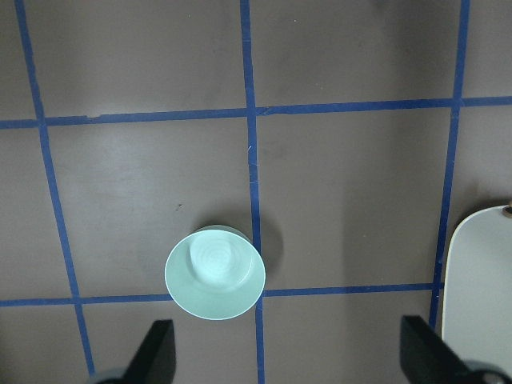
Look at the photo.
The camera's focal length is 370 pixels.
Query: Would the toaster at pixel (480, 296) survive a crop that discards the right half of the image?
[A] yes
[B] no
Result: B
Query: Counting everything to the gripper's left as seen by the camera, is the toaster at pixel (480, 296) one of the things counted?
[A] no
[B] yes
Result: A
